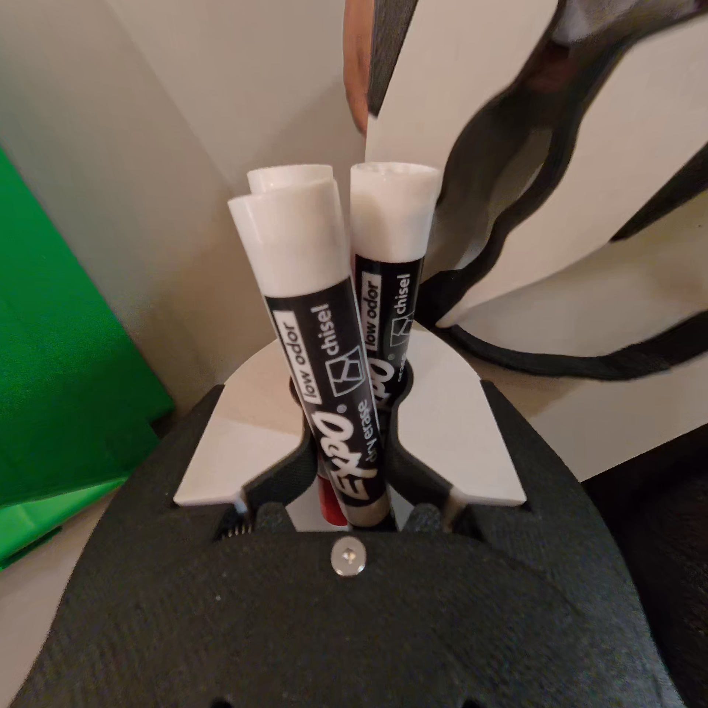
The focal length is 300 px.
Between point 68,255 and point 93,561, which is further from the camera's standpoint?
point 68,255

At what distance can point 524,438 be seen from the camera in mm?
76

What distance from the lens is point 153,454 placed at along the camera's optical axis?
2.82 inches

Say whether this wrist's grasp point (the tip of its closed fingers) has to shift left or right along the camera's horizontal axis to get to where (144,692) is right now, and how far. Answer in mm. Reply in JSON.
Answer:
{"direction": "left", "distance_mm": 25}

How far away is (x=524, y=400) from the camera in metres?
0.146

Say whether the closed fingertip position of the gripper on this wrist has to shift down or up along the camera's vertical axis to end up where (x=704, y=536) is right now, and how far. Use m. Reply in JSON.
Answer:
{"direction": "down", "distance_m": 0.104}

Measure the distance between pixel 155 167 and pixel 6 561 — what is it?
0.562 ft

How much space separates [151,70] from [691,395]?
30.0 cm

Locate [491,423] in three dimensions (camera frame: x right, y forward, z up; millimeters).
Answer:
(37, 80, -19)

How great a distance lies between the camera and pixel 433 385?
3.66 inches

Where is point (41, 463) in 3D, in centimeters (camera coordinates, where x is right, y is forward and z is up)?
(-8.1, 7.7, -2.8)

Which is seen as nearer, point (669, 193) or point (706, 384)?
point (669, 193)

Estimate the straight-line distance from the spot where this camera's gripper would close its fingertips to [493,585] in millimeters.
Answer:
110

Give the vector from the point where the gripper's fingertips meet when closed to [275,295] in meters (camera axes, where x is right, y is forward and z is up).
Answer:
(-0.012, -0.092, 0.001)

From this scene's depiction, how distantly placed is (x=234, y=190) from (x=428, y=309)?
0.357 feet

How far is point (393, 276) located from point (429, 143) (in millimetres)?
39

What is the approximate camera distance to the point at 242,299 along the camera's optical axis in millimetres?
146

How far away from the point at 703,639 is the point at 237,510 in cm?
21.9

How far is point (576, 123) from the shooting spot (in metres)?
0.067

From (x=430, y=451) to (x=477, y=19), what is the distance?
9.4cm

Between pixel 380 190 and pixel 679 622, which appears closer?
pixel 380 190

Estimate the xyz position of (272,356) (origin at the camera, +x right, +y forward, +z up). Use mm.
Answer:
(-29, 107, -1)

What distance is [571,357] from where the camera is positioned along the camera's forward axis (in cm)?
14.3

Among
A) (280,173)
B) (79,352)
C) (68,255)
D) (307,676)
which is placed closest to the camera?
(307,676)

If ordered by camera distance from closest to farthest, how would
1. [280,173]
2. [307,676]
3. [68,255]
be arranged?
1. [307,676]
2. [280,173]
3. [68,255]

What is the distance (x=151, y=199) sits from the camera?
0.472 feet

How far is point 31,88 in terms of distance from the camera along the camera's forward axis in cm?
14.2
